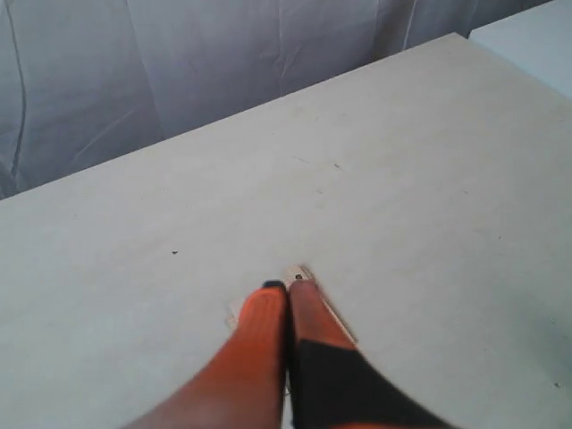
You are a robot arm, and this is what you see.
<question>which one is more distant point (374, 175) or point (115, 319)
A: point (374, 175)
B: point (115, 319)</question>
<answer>A</answer>
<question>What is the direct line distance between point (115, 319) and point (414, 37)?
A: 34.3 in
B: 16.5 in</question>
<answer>A</answer>
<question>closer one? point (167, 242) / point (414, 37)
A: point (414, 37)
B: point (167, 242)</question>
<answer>B</answer>
